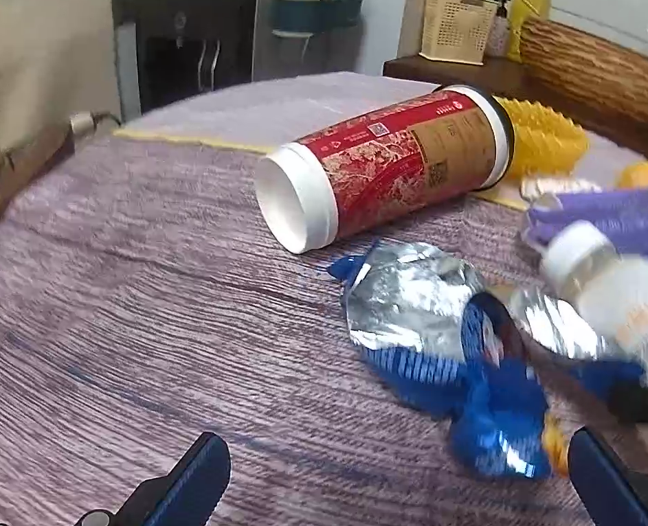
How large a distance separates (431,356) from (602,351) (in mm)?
77

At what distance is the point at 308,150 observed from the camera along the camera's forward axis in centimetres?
23.9

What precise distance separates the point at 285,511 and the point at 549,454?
0.345 feet

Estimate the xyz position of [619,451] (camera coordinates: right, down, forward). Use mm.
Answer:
(140, 89, 150)

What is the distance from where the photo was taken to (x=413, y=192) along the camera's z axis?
26.2 centimetres

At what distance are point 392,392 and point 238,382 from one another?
0.235 ft

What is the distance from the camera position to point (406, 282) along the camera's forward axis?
0.190m

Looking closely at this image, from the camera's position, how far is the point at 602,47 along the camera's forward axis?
52.9cm

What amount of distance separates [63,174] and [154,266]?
201 millimetres

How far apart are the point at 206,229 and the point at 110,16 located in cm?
74.6

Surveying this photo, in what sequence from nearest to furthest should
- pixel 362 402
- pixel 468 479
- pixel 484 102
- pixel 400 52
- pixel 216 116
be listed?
pixel 468 479
pixel 362 402
pixel 484 102
pixel 216 116
pixel 400 52

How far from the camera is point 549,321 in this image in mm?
168

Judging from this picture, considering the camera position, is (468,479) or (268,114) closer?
(468,479)

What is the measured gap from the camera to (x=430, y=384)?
0.528ft

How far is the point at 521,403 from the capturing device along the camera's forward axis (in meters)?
0.144

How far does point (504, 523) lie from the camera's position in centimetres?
13.4

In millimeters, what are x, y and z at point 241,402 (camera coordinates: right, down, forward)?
(-38, 61, 179)

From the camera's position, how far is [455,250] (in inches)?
10.54

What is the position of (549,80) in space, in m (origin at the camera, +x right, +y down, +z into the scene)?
(0.400, -0.358, 0.656)

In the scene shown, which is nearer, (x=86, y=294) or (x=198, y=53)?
(x=86, y=294)

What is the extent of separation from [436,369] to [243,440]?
8.6cm

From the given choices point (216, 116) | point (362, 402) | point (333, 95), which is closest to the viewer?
point (362, 402)

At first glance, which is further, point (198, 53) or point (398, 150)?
point (198, 53)
